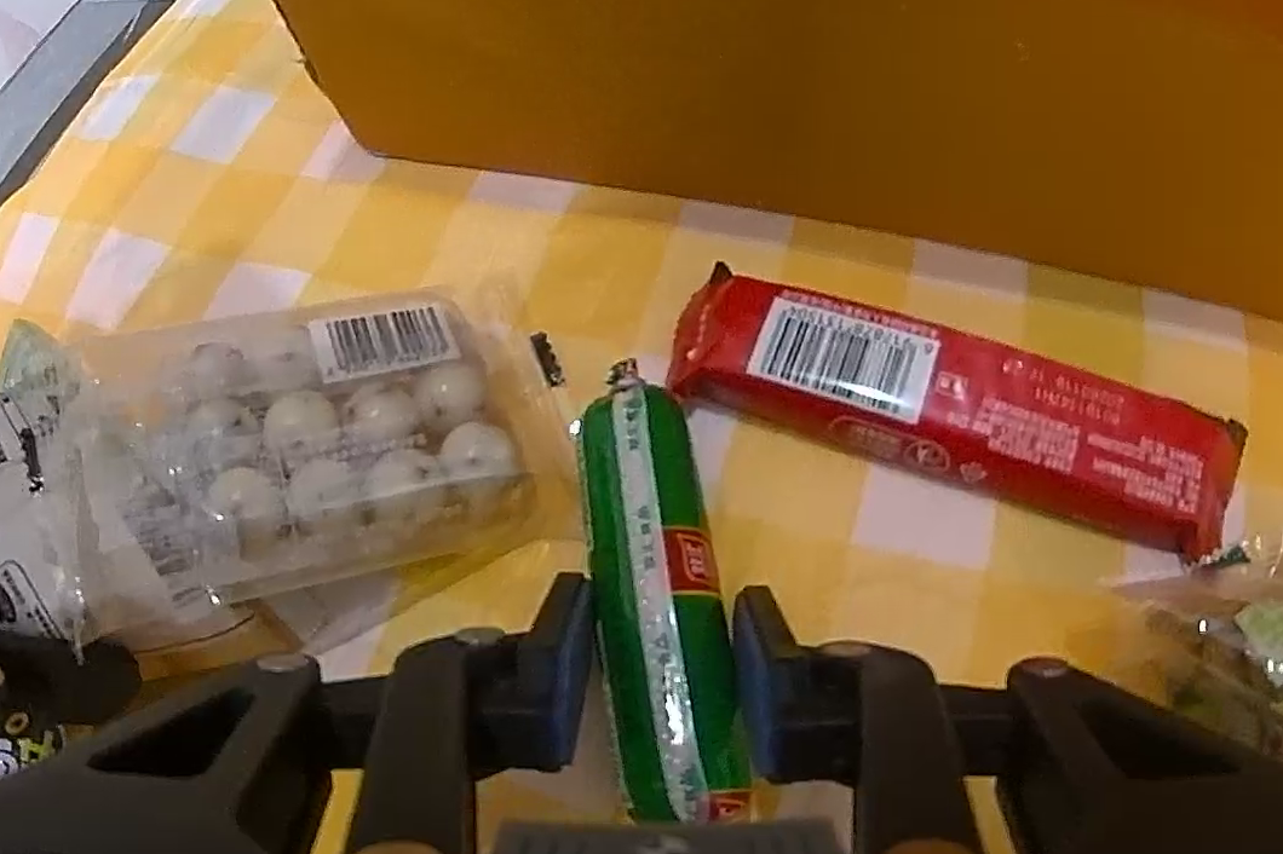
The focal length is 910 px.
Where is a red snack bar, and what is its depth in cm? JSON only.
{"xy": [972, 411], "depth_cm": 16.1}
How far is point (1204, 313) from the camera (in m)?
0.180
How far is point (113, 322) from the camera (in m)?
0.216
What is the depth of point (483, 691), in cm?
9.4
